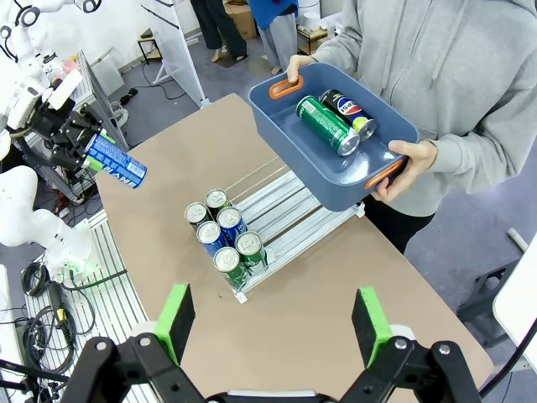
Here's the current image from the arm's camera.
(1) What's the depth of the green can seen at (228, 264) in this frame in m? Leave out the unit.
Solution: 0.577
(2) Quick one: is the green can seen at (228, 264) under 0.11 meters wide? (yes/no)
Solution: yes
